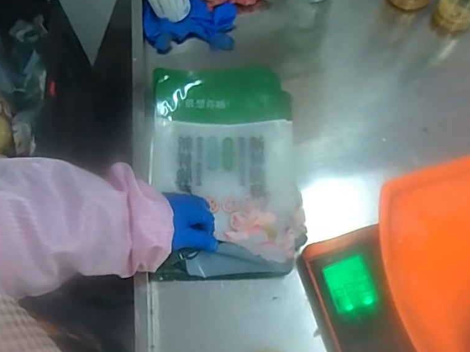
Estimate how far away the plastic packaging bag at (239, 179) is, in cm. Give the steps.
Edges: (230, 68), (230, 279)
Actual size ≈ 30.5 cm
Size in the image = 279 − 68 = 211 px
Focal length ≈ 430 px
Depth = focal length × actual size / size in the image = 430 × 30.5 / 211 = 62.2 cm
